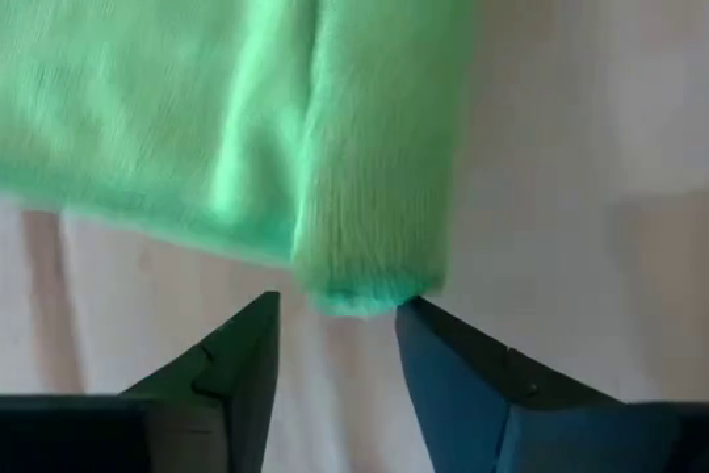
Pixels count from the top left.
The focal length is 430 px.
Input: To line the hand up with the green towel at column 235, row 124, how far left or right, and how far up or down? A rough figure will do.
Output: Left 34 millimeters / up 44 millimeters.
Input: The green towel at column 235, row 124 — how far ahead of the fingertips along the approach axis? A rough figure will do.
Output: 46 millimeters.
